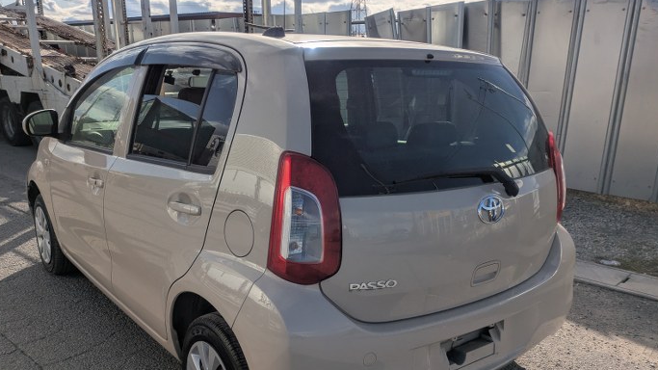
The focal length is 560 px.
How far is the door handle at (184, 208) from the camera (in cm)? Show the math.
Edge pixels: (168, 205), (200, 211)
True size ≈ 10.4 cm
Size in the image = √((200 − 168)² + (211 − 205)²) = 33 px
Depth = focal length × true size / size in the image = 560 × 10.4 / 33 = 176.5 cm
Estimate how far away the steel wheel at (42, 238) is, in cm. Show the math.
Edge pixels: (37, 200), (46, 268)
True size ≈ 46.5 cm
Size in the image = √((46 − 37)² + (268 − 200)²) = 69 px
Depth = focal length × true size / size in the image = 560 × 46.5 / 69 = 377.4 cm
